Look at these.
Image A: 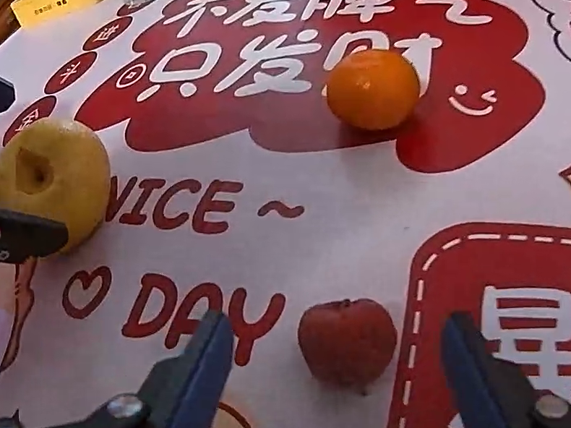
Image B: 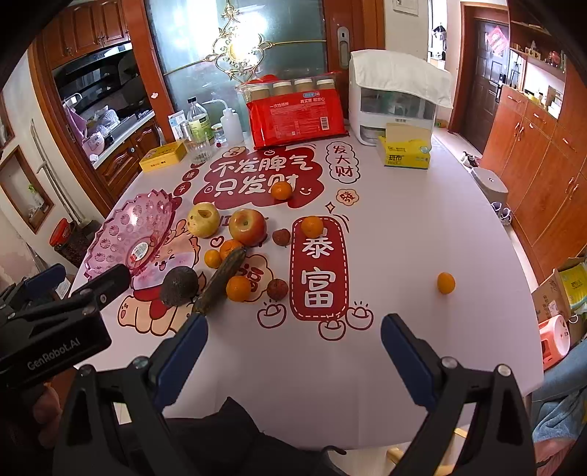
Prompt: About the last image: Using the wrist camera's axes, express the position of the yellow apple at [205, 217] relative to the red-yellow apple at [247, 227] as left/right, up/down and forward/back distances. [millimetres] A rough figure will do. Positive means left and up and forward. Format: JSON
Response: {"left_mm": 96, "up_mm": 26, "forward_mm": 36}

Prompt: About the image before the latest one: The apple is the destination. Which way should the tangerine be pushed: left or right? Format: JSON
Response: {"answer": "left"}

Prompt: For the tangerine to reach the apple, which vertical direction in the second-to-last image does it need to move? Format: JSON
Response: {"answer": "down"}

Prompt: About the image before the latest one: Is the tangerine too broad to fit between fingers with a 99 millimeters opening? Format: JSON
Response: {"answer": false}

